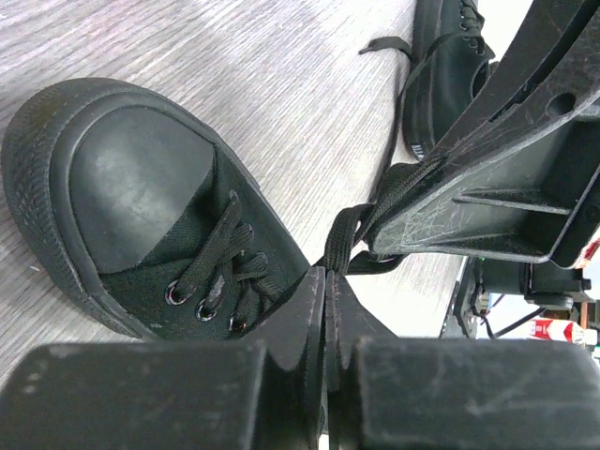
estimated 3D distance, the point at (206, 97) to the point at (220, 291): 10.8cm
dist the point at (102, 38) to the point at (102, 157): 7.7cm
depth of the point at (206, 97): 21.4cm
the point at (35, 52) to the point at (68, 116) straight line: 5.4cm
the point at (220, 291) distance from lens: 16.2cm
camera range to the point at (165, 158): 14.4cm
